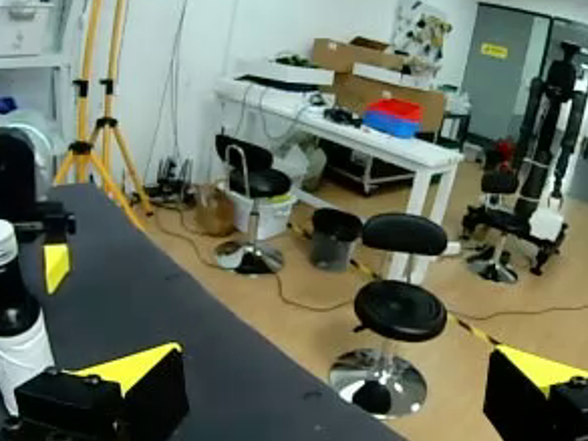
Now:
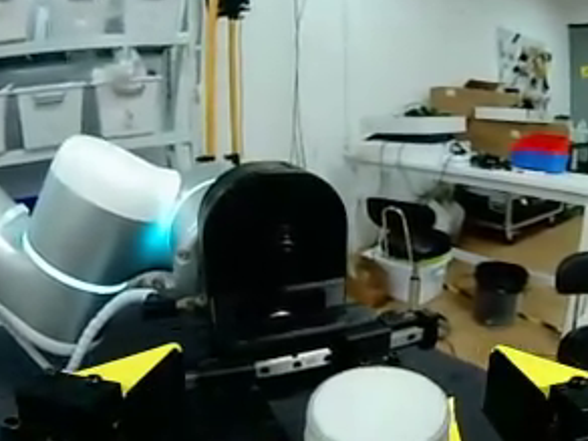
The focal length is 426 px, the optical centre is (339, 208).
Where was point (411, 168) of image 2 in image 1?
[269, 111]
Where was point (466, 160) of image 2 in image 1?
[320, 111]
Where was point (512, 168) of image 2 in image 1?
[361, 126]
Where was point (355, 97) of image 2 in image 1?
[239, 36]
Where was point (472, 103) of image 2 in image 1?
[352, 59]
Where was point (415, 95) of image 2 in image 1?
[297, 43]
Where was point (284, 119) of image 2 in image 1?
[165, 49]
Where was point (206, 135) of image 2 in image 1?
[83, 61]
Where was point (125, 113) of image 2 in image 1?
[16, 35]
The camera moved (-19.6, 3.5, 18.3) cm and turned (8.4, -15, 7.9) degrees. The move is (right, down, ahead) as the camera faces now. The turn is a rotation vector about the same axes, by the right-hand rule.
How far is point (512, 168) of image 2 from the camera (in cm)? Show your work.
In image 1: (361, 126)
Lens distortion: too large to triangulate
Estimated depth: about 194.5 cm
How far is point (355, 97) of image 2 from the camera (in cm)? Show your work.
In image 1: (239, 36)
Lens distortion: too large to triangulate
Estimated depth: about 283.8 cm
